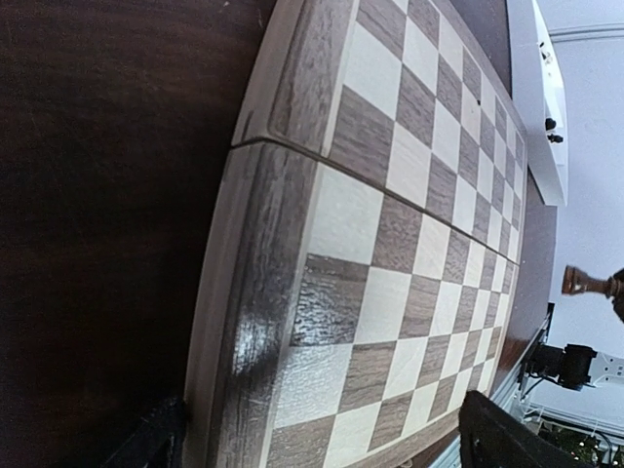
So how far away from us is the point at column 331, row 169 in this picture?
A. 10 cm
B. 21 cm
A.

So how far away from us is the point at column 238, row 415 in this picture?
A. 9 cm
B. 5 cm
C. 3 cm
A.

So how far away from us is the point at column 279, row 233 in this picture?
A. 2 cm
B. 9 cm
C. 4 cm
B.

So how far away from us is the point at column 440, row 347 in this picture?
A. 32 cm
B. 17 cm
B.

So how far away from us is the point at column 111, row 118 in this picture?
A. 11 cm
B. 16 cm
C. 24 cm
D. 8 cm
D.

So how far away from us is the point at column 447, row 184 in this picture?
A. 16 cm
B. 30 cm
A.

